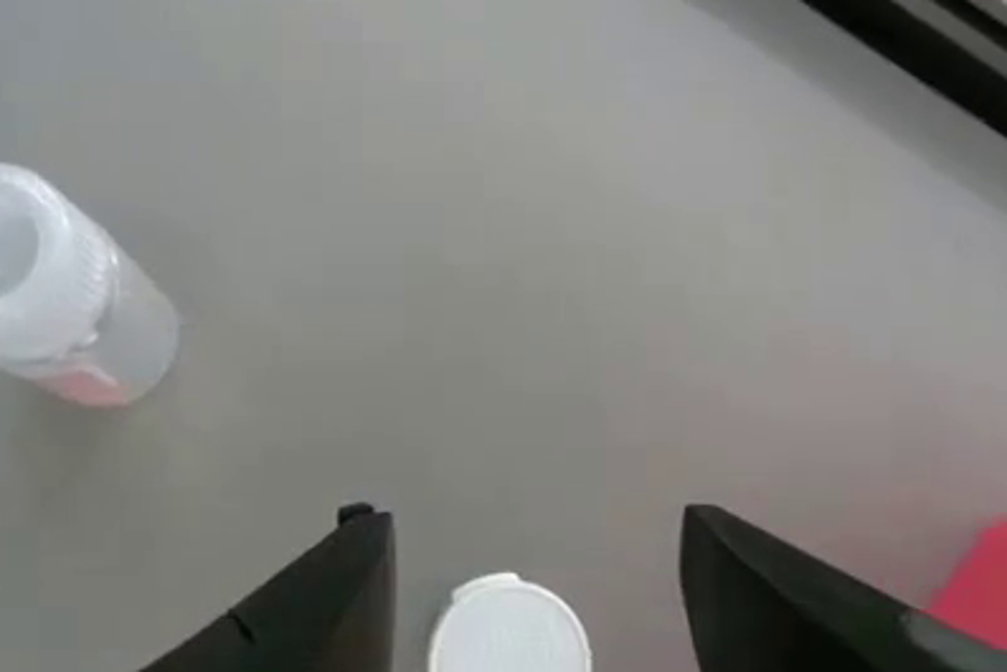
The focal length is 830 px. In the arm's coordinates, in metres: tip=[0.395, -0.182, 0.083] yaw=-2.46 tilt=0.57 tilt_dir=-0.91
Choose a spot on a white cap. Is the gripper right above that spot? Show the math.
White cap: at (511, 652)
Where the gripper would land: (521, 575)
Offset right in the picture ≈ -0.003 m
Offset up in the picture ≈ -0.017 m
Picture right, in the arm's axes = (cos(yaw), sin(yaw)) = (cos(-2.46), sin(-2.46)) = (-0.777, -0.630)
Picture up, in the arm's axes = (-sin(yaw), cos(yaw)) = (0.630, -0.777)
Move = offset right × picture right + offset up × picture up = -0.003 × (-0.777, -0.630) + (-0.017) × (0.630, -0.777) = (-0.008, 0.015) m
New position = tip + move = (0.395, -0.182) + (-0.008, 0.015) = (0.387, -0.167) m
Length of the move = √((-0.008)² + 0.015²) = 0.017 m
Lined up (within 0.02 m)? 0.017 < 0.02, so yes
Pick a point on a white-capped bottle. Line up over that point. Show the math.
White-capped bottle: at (13, 275)
Where the gripper would land: (521, 575)
Offset right in the picture ≈ -0.090 m
Offset up in the picture ≈ 0.049 m
Picture right, in the arm's axes = (cos(yaw), sin(yaw)) = (cos(-2.46), sin(-2.46)) = (-0.777, -0.630)
Picture up, in the arm's axes = (-sin(yaw), cos(yaw)) = (0.630, -0.777)
Move = offset right × picture right + offset up × picture up = -0.090 × (-0.777, -0.630) + 0.049 × (0.630, -0.777) = (0.101, 0.019) m
New position = tip + move = (0.395, -0.182) + (0.101, 0.019) = (0.496, -0.163) m
Length of the move = √(0.101² + 0.019²) = 0.103 m
Lined up before moving (within 0.02 m)? 0.103 ≥ 0.02, so no
